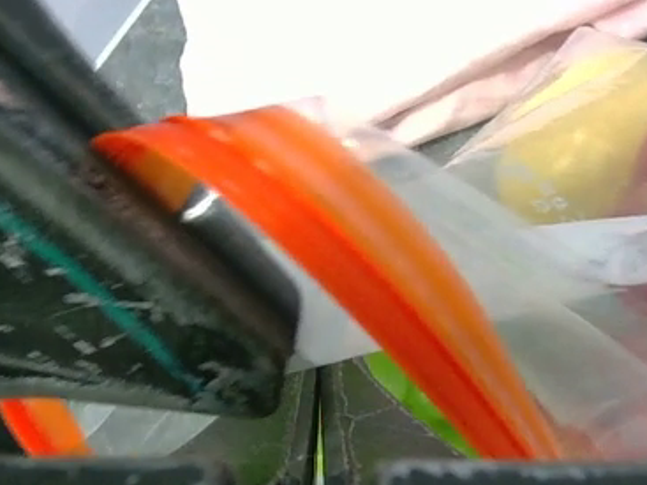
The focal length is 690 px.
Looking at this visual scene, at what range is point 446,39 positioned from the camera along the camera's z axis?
33.1cm

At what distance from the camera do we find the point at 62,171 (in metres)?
0.06

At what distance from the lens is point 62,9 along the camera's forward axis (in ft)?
1.92

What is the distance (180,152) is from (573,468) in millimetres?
51

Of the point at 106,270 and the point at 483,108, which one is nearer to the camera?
the point at 106,270

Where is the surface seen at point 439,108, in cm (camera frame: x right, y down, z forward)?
(5.7, -6.5, 33.8)

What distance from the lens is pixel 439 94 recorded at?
1.097 ft

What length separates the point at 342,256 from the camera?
79 millimetres

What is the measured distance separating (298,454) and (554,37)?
27.0cm

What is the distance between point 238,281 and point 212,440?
0.069 ft

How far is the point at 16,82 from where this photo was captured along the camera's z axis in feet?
0.21

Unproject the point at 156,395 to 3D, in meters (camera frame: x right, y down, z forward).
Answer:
(-0.019, 0.018, 0.079)

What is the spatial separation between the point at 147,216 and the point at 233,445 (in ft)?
0.10

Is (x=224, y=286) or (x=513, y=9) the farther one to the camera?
(x=513, y=9)

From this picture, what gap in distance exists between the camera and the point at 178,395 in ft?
0.26

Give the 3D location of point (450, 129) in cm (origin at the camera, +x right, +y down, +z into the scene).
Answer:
(6.3, -5.6, 34.0)

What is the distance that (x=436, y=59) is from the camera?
1.091ft

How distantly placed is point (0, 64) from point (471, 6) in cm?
29.7

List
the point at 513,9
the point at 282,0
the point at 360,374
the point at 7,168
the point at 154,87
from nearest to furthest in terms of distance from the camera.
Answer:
1. the point at 7,168
2. the point at 360,374
3. the point at 513,9
4. the point at 282,0
5. the point at 154,87

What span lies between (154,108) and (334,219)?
44.3 centimetres

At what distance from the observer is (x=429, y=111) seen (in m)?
0.34

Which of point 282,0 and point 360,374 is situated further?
point 282,0

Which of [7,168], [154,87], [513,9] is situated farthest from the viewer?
[154,87]
